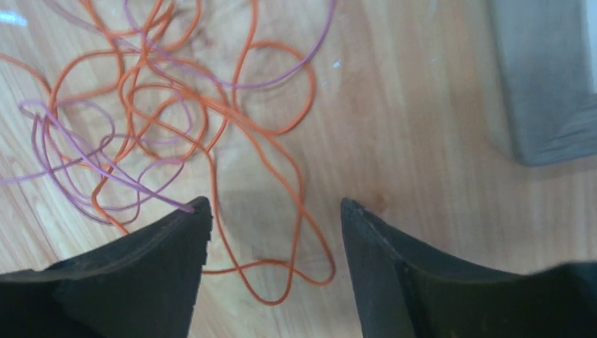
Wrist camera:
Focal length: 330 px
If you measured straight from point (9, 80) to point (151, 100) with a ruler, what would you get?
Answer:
about 7.9 cm
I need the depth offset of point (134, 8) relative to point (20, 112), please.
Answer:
about -2.7 cm
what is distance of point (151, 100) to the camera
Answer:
about 15.1 cm
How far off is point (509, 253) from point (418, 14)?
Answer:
about 11.0 cm
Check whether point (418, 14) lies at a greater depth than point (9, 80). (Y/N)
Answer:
N
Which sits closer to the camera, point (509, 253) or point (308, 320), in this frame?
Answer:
point (509, 253)
